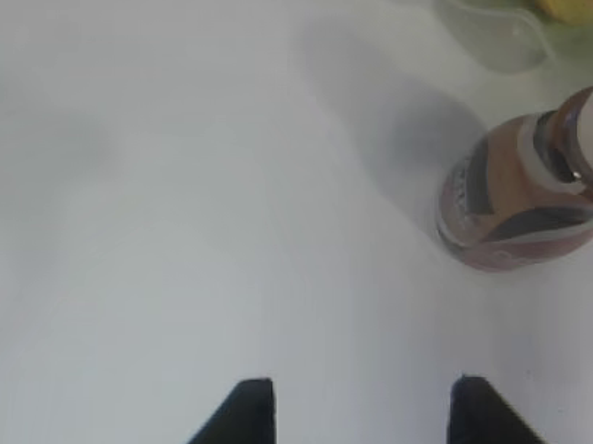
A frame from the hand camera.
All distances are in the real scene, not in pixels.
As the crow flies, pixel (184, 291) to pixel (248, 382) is 5.3cm.
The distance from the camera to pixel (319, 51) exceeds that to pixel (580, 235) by 10.8cm.
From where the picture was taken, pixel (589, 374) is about 34.4cm away.
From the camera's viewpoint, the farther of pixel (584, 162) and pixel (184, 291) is pixel (184, 291).
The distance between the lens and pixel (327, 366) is 34.1cm.
